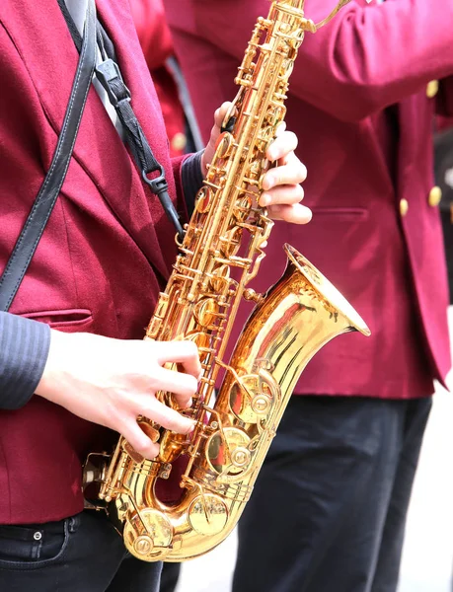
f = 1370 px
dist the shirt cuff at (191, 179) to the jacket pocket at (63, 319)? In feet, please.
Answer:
About 1.1 ft
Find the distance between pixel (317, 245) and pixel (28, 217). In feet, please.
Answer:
About 2.1 ft
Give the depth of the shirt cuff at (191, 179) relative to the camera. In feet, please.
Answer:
About 5.1 ft
